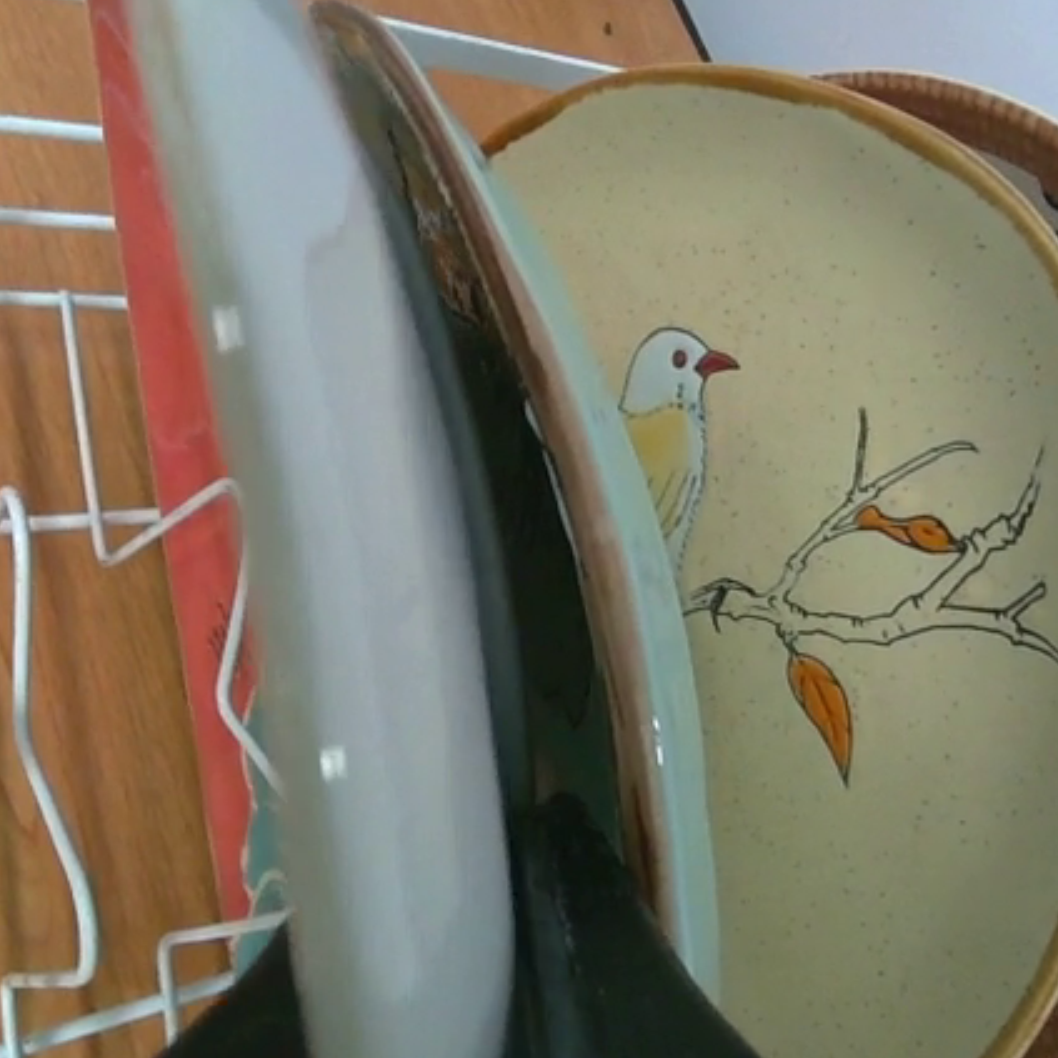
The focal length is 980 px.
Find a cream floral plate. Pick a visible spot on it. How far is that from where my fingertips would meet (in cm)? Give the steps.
Where the fingertips would meet: pixel (481, 834), depth ~ 9.6 cm
Cream floral plate: pixel (904, 498), depth ~ 15.3 cm
Ahead = object depth - fingertip depth = 15.3 - 9.6 = 5.7 cm
Right of the fingertips ~ 6.7 cm
Down from the fingertips ~ -3.3 cm
Straight-line distance = sqrt(ahead**2 + right**2 + down**2) = sqrt(5.7**2 + 6.7**2 + (-3.3)**2) = 9.4 cm
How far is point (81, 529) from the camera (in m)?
0.254
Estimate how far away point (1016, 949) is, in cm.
12.7
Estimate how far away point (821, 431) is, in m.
0.165
